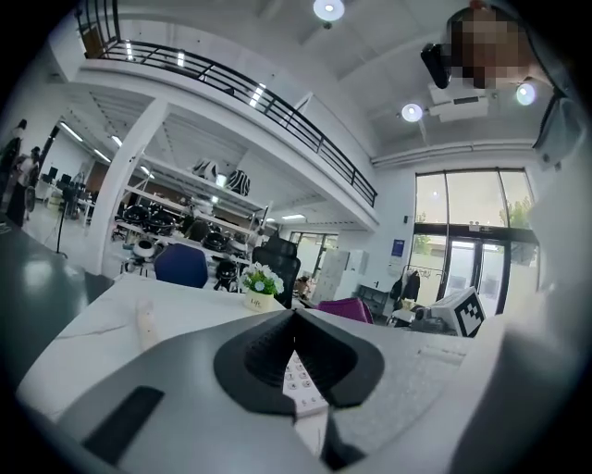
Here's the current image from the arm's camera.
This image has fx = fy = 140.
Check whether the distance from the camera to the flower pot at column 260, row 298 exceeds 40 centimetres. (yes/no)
yes
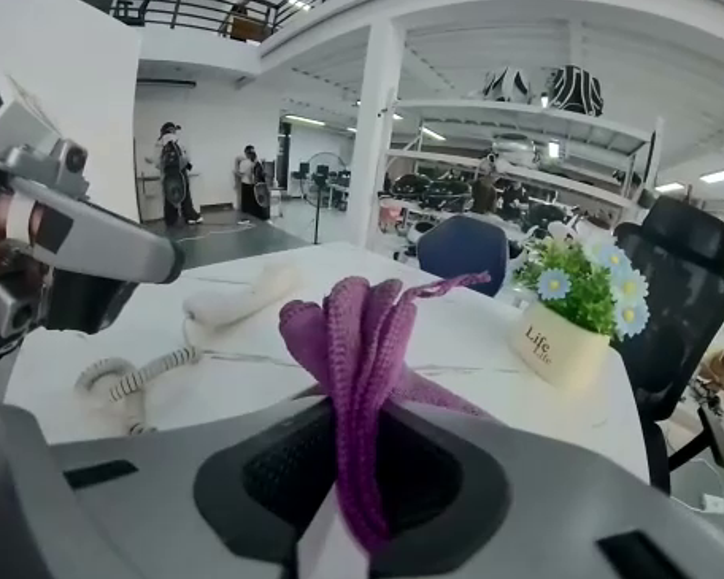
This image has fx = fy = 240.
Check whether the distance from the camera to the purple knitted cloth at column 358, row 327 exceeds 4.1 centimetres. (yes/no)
yes
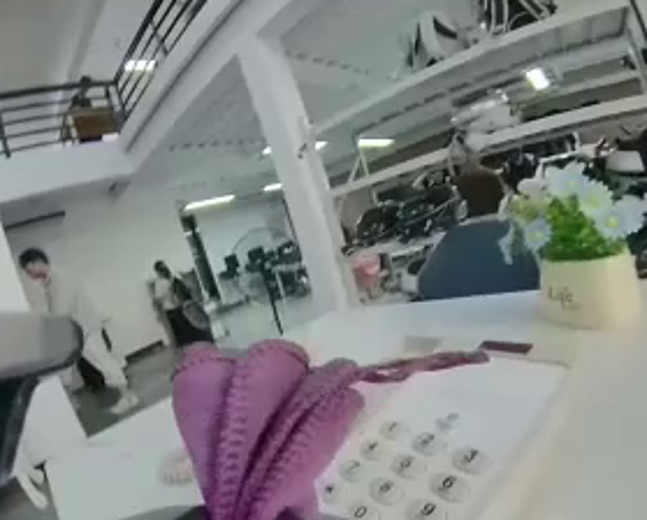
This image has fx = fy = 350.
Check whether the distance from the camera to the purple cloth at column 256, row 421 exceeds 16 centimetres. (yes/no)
no
